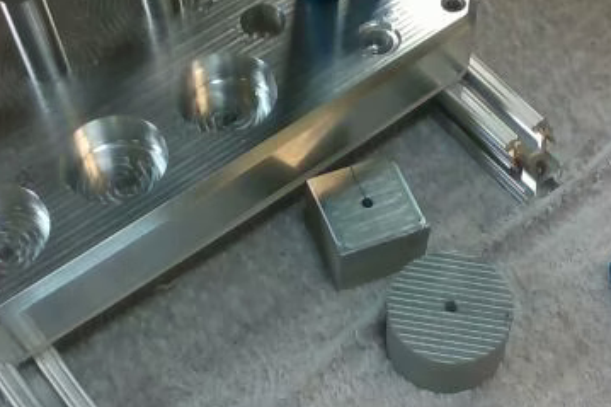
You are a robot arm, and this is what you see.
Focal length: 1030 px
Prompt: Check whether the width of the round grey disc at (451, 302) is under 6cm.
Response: Yes.

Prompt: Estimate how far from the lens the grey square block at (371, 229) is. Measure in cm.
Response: 41.4

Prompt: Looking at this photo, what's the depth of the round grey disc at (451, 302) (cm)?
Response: 40.0

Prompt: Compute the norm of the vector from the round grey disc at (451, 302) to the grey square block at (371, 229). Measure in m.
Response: 0.045

